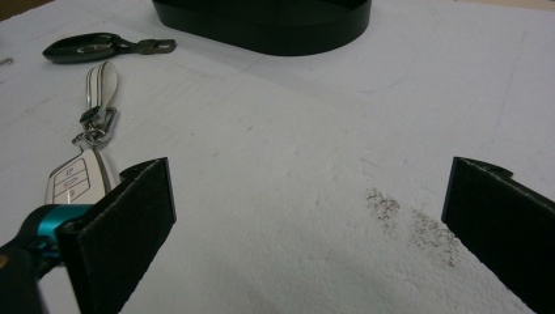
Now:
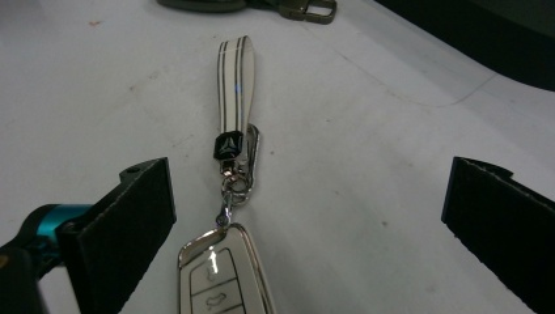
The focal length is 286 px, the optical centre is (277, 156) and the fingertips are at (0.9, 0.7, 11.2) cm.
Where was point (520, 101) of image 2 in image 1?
[277, 64]
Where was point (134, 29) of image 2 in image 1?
[32, 80]
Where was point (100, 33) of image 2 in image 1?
[4, 86]
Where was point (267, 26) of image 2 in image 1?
[130, 61]
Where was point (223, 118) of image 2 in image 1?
[89, 103]
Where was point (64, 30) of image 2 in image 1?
out of view
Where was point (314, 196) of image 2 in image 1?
[150, 132]
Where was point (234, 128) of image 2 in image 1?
[95, 106]
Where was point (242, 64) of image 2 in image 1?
[106, 77]
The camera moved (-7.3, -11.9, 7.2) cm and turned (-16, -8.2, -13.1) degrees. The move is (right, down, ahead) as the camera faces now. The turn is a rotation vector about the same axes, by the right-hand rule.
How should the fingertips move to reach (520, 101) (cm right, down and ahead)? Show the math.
Match in image 1: (277, 64)
Lens distortion: small
Corrected for the turn = (277, 64) rotated by (16, 8.2, 13.1) degrees = (356, -30)
Parallax in x = 356 − 520 = -164 px
Pixels from centre = 356 − 277 = 79 px
Depth = (focal length × move right − pixels from centre × move ahead) / parallax = (286 × (-7.3) − 79 × 7.2) / (-164) = (-2087.8 − 568.8) / (-164) = -2656.6 / (-164) = 16.2 cm
Right of the camera ≈ 13.9 cm
Down from the camera ≈ -3.2 cm
Offset = (right, down, depth) − fingertips = (13.9, -3.2, 16.2) − (0.9, 0.7, 11.2) = (13.0, -3.9, 5.0) cm
Would the fingertips close on that exact spot? no
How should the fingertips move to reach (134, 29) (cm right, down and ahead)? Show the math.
Match in image 1: (32, 80)
Lens distortion: small
Corrected for the turn = (32, 80) rotated by (16, 8.2, 13.1) degrees = (99, -55)
Parallax in y = -55 − 29 = -84 px
Pixels from centre = -55 − 156 = -211 px
Depth = (focal length × move down − pixels from centre × move ahead) / parallax = (286 × (-11.9) − (-211) × 7.2) / (-84) = (-3403.4 − (-1519.2)) / (-84) = -1884.2 / (-84) = 22.4 cm
Right of the camera ≈ -11.3 cm
Down from the camera ≈ -10.1 cm
Offset = (right, down, depth) − fingertips = (-11.3, -10.1, 22.4) − (0.9, 0.7, 11.2) = (-12.2, -10.8, 11.2) cm
Would the fingertips close on that exact spot? no
